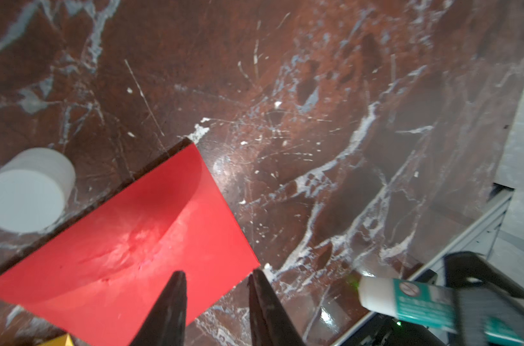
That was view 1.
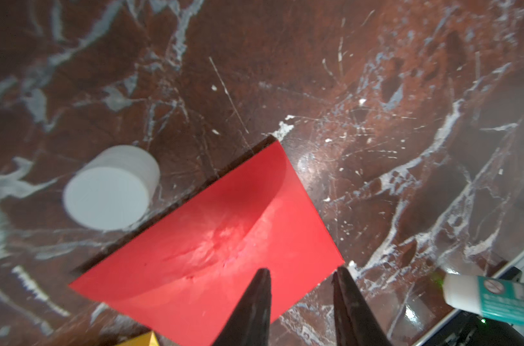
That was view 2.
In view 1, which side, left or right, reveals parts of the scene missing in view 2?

Right.

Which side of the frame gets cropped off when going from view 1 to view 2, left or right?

Right.

